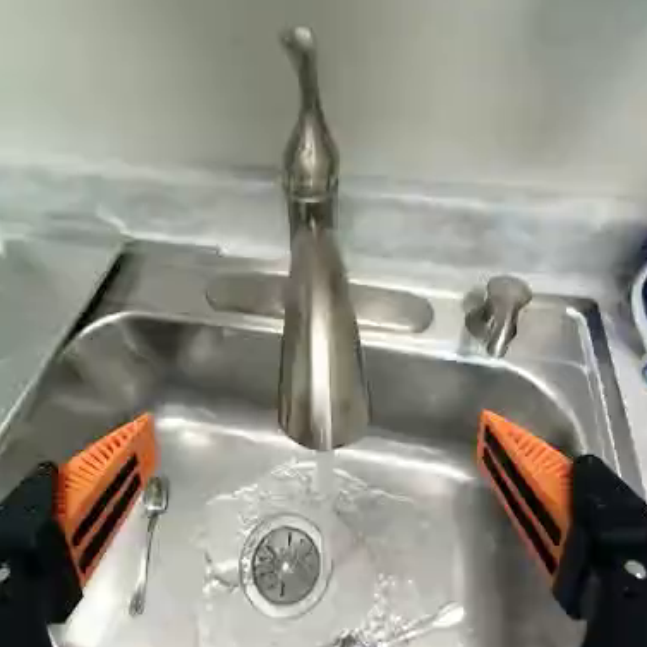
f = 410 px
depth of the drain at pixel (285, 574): 49.7 centimetres
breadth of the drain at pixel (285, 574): 10.4 centimetres
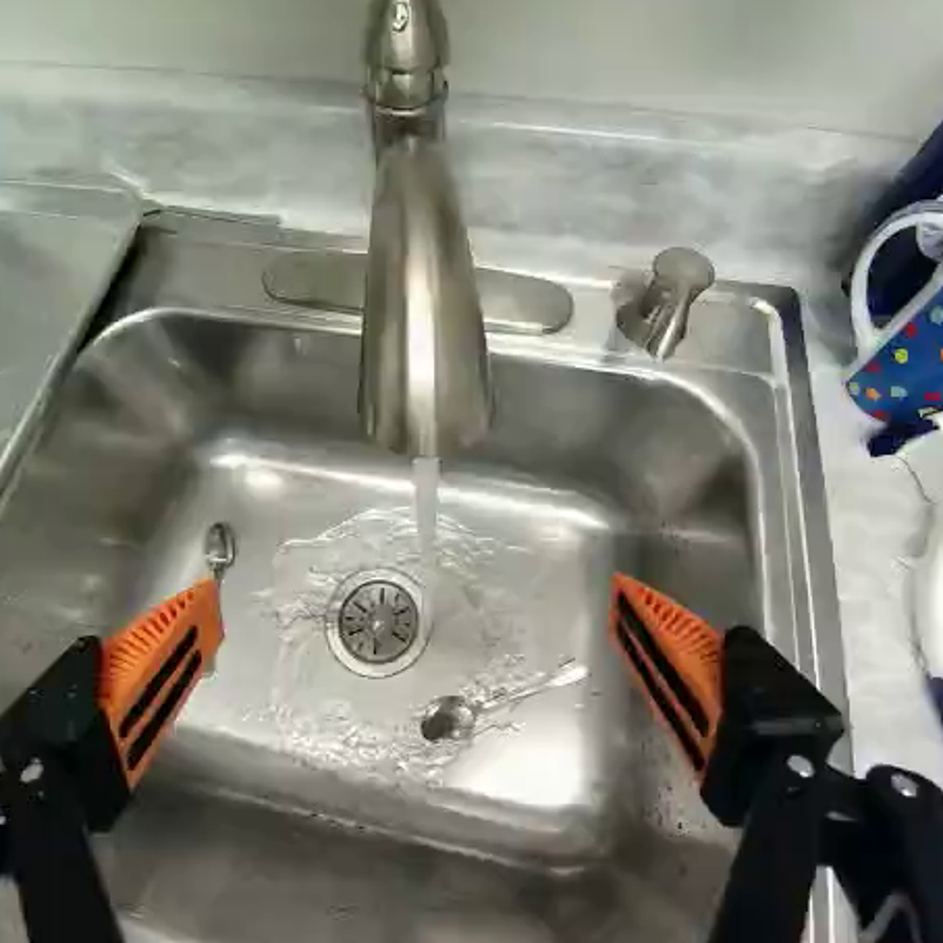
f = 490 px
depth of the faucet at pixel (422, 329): 16.7 centimetres
